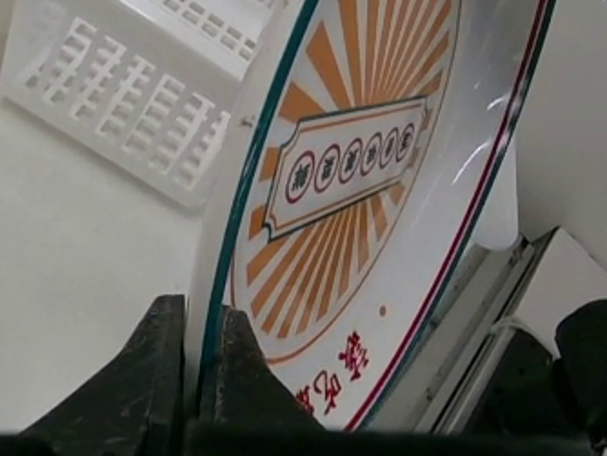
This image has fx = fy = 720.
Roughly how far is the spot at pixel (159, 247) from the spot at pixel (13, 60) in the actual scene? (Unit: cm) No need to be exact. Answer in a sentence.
The actual distance between the spot at pixel (159, 247) and the spot at pixel (13, 60) is close to 15 cm.
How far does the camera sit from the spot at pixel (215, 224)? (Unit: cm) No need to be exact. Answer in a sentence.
Relative to the camera, the spot at pixel (215, 224) sits at a depth of 12 cm.
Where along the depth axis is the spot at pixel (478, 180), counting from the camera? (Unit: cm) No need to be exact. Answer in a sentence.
The scene depth at the spot at pixel (478, 180) is 26 cm.
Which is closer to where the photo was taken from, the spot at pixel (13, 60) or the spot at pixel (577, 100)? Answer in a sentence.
Of the spot at pixel (13, 60) and the spot at pixel (577, 100), the shallower in depth is the spot at pixel (13, 60).
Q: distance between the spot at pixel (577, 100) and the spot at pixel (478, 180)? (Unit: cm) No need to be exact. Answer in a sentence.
As the crow flies, the spot at pixel (577, 100) to the spot at pixel (478, 180) is 54 cm.
